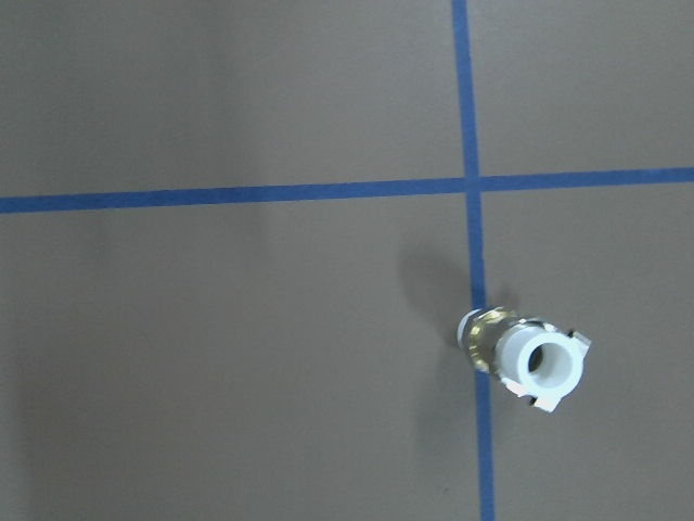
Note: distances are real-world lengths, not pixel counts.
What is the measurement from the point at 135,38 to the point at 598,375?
37.8 centimetres

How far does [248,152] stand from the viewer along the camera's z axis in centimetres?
32.5

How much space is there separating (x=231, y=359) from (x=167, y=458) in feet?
0.253

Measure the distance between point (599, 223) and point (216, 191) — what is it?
0.257 m

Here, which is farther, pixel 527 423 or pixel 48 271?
pixel 527 423

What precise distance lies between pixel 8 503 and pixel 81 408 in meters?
0.078

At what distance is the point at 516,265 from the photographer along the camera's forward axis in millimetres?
340

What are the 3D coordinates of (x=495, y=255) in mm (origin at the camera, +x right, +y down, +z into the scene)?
(99, -5, 338)

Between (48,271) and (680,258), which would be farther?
(680,258)

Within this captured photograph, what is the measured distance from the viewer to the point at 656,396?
1.147ft

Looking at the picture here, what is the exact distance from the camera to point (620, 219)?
343 millimetres

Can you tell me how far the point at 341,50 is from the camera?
326 mm

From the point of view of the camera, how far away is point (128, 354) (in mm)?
325

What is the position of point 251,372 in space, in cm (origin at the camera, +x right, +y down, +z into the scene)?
(-6.3, 7.2, 33.1)

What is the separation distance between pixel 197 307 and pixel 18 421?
0.136 meters

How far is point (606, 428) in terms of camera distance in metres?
0.348

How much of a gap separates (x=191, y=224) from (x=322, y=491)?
0.646 ft

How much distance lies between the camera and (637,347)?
0.347 m

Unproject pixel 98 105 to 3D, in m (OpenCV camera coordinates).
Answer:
(-0.157, -0.099, 0.317)

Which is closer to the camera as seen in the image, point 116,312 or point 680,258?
point 116,312

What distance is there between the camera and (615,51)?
13.31 inches
